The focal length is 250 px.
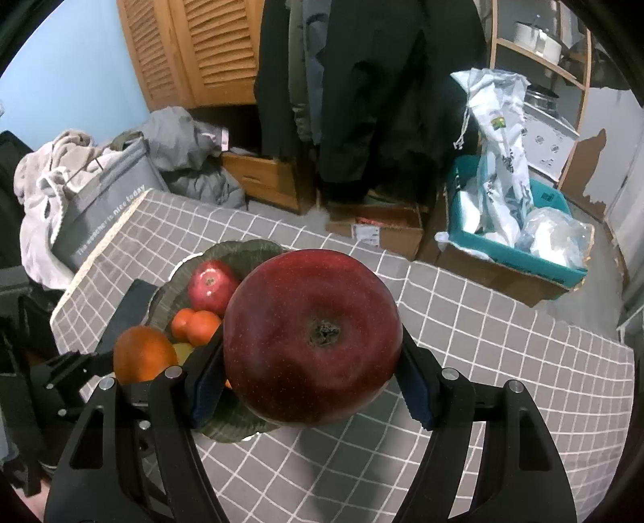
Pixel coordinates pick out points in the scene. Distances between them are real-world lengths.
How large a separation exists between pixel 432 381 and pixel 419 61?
1.704ft

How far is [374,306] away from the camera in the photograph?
0.257 ft

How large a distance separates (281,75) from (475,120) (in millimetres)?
397

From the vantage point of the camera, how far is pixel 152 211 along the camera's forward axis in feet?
1.455

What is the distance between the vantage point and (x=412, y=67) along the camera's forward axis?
0.344 meters

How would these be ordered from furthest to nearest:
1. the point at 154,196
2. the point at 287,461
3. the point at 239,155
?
the point at 239,155 > the point at 154,196 > the point at 287,461

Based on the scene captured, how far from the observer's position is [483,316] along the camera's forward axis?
0.835 feet

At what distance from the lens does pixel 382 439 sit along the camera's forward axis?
19.2cm

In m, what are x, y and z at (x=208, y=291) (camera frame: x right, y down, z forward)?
(-0.120, 0.036, 0.273)

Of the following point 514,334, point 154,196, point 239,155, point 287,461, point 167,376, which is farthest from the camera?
point 239,155

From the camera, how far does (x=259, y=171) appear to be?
0.821 meters

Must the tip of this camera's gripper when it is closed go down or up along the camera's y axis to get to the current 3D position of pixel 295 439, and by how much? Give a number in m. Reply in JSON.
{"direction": "down", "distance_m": 0.145}

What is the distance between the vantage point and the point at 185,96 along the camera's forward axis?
26.31 inches

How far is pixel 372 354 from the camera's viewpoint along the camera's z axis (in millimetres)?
73

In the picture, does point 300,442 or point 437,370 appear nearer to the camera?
point 437,370

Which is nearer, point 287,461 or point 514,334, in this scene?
point 287,461

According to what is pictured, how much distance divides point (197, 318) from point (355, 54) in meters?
0.454

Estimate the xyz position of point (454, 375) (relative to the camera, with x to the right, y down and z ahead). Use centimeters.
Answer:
(4.9, 3.9, 6.8)

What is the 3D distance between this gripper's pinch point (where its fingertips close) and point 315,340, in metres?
0.060

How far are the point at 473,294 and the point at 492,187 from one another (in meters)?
0.259

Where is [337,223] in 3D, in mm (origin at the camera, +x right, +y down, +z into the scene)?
(71, -102, 680)

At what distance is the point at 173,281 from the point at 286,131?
42.3cm

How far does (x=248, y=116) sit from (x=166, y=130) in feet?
1.253

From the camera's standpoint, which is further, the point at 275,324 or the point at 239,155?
the point at 239,155

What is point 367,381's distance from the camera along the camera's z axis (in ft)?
0.235

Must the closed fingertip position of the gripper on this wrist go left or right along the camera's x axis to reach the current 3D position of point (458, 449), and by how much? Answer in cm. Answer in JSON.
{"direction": "right", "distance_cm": 3.6}

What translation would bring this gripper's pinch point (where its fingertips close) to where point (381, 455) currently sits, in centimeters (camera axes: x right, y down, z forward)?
(6.9, 15.7, 5.4)
